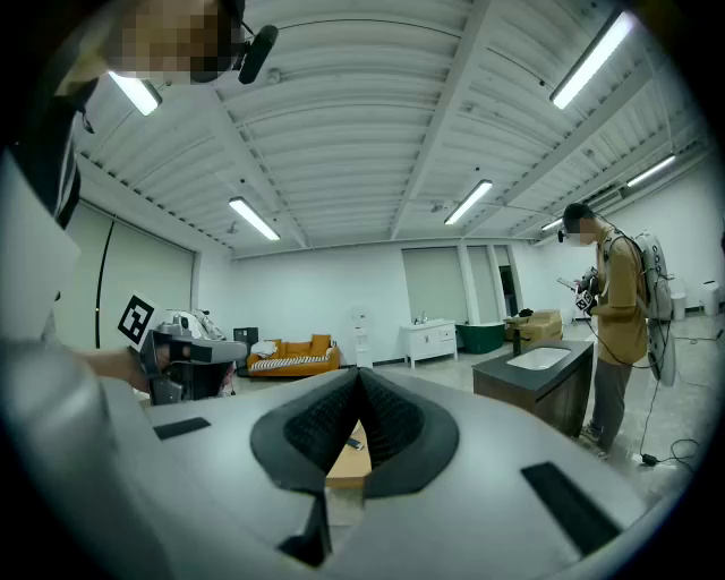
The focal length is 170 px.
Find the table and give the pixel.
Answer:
(347,453)

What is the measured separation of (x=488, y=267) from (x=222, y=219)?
19.987ft

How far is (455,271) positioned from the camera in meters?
3.942

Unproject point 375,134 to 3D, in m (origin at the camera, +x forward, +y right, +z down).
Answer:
(1.417, 0.134, -1.560)

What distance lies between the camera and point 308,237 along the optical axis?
140.80 inches

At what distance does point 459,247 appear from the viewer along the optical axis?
3.971 m

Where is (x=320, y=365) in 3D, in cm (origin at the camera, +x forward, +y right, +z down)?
(278.2, -74.0, 139.0)

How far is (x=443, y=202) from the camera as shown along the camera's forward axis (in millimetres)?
2449

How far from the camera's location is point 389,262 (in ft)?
12.522

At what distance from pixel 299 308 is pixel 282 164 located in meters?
2.737

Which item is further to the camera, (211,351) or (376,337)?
(376,337)

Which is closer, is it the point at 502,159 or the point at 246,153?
the point at 246,153

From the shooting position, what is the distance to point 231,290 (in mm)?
3451

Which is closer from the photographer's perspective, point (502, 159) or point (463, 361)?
point (502, 159)

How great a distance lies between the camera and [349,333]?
11.536ft

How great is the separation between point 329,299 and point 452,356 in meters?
2.916

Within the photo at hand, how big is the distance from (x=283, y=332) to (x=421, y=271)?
3.421m

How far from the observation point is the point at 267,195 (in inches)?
74.21
